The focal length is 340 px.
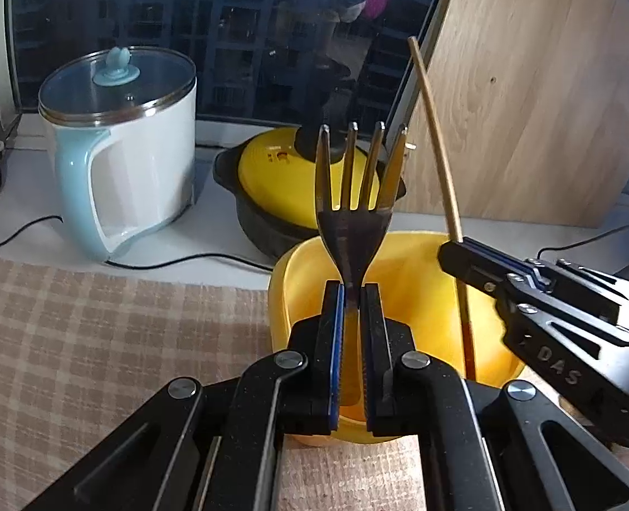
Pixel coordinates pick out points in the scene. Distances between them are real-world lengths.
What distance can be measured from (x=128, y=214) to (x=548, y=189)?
0.590m

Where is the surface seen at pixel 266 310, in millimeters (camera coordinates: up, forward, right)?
(-52, 318, -46)

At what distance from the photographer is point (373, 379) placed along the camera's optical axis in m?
0.080

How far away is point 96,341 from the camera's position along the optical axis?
253mm

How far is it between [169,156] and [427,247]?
0.781 ft

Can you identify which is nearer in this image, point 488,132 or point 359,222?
point 359,222

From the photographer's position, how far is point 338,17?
35.9 cm

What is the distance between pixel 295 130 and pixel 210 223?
13.8cm

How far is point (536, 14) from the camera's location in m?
0.265

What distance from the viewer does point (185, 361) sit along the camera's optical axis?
268mm

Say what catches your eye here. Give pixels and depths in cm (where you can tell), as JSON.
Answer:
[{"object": "yellow bowl", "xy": [292, 288], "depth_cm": 18.0}, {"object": "fork", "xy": [355, 210]}]

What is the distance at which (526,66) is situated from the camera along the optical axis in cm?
31.4

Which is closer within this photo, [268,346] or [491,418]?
[491,418]

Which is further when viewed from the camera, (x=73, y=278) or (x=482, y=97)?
(x=482, y=97)

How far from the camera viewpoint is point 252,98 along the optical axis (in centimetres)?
44.4

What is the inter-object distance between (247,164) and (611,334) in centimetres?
30.7

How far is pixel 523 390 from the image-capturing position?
0.217 feet

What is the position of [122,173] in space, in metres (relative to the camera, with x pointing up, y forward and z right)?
(0.064, 0.257, -0.168)
